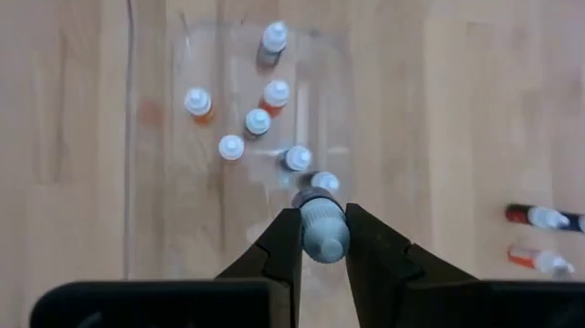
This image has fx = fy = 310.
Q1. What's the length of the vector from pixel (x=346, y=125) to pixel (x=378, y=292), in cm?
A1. It's about 21 centimeters.

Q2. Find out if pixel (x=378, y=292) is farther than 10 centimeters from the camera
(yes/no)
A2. no

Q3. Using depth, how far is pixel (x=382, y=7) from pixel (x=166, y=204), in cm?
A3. It comes to 26 centimeters.

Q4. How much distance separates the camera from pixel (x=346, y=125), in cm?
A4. Roughly 27 centimeters.

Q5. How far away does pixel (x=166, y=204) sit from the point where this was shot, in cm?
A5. It's about 24 centimeters away.

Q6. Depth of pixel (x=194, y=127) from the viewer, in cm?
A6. Looks like 25 centimeters.

